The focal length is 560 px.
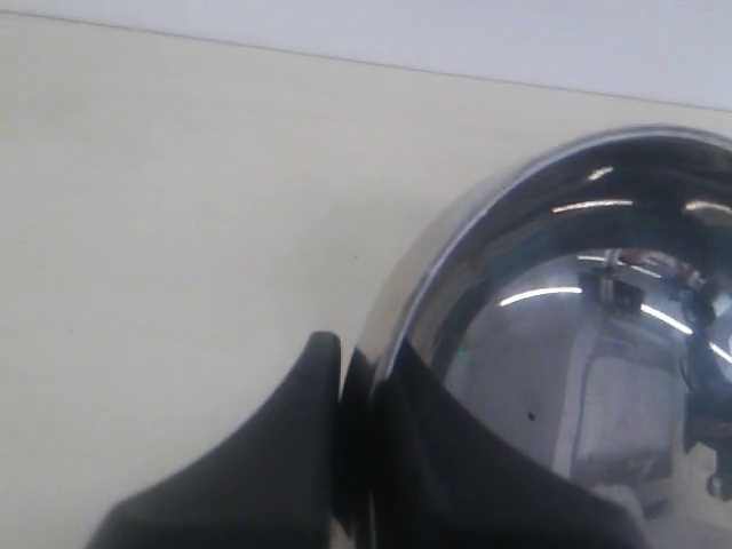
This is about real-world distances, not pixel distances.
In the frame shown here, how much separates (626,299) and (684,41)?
39.6 cm

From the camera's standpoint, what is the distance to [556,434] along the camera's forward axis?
0.15m

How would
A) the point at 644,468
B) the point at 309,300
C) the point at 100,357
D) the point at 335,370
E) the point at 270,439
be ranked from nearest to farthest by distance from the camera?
the point at 270,439, the point at 335,370, the point at 644,468, the point at 100,357, the point at 309,300

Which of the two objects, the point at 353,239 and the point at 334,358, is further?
the point at 353,239

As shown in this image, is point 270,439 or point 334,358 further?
point 334,358

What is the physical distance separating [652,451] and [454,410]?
0.10 metres

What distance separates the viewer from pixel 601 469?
0.15 metres

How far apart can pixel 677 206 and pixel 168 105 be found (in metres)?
0.37

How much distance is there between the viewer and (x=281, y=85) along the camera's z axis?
0.46 meters

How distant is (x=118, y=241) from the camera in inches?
15.27

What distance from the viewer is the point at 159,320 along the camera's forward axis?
1.239 ft

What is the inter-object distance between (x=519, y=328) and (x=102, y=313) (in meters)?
0.30

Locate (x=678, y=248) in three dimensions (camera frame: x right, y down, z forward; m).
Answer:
(0.095, 0.000, 0.172)

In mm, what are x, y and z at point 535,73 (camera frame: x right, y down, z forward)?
(154, -157, 508)

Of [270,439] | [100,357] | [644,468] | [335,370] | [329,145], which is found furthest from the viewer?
[329,145]

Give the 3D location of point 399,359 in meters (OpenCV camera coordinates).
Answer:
(0.007, 0.020, 0.102)

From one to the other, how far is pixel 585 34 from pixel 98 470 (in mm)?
468

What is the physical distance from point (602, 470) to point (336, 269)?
0.28 metres

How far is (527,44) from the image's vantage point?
0.47 meters

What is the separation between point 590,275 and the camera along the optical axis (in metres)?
0.17

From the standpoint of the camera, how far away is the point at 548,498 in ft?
0.20

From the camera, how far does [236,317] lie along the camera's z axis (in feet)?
1.28

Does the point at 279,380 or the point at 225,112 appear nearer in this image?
the point at 279,380
